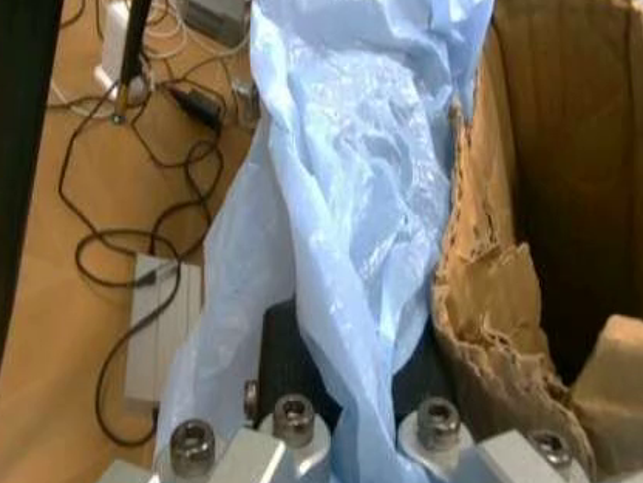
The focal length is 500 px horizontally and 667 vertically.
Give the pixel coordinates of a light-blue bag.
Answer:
[345, 229]

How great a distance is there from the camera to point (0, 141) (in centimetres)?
38.9

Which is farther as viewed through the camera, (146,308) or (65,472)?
(146,308)

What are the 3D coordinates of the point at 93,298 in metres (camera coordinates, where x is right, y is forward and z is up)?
(-0.442, 0.941, -0.083)

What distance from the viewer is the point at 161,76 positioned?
1.360m

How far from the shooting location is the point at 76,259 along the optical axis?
970mm

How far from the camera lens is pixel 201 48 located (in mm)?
1501

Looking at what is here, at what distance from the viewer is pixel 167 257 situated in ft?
3.500

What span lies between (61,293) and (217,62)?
0.765m

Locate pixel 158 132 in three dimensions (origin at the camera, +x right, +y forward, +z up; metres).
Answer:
(-0.410, 1.253, 0.201)

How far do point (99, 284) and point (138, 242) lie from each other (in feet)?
0.396

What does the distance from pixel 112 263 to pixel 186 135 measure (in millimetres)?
385

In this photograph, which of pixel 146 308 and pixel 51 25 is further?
pixel 146 308

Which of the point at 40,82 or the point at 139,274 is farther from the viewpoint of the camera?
the point at 139,274

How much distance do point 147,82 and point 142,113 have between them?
6.3cm

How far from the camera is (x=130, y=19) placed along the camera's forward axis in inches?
41.52

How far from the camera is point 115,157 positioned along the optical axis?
115.0 centimetres

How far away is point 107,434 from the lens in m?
0.820
